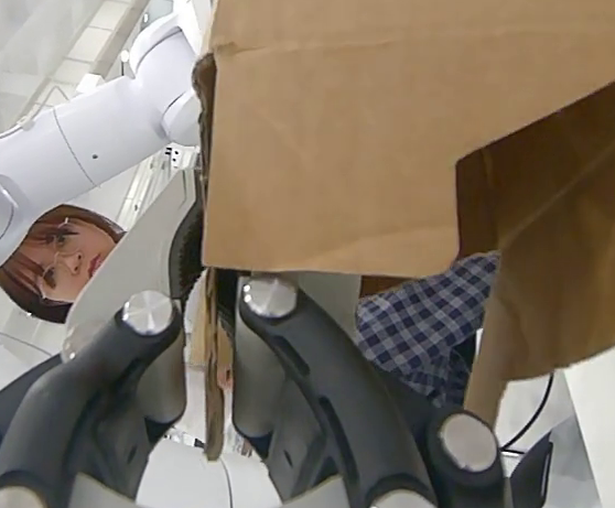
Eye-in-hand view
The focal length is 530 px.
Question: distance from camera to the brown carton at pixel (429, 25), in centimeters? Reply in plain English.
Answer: 7.6 centimeters.

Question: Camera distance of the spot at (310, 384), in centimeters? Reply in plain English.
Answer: Its depth is about 7.7 centimeters.

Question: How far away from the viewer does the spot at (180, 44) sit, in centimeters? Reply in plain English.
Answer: I'd estimate 43.2 centimeters.

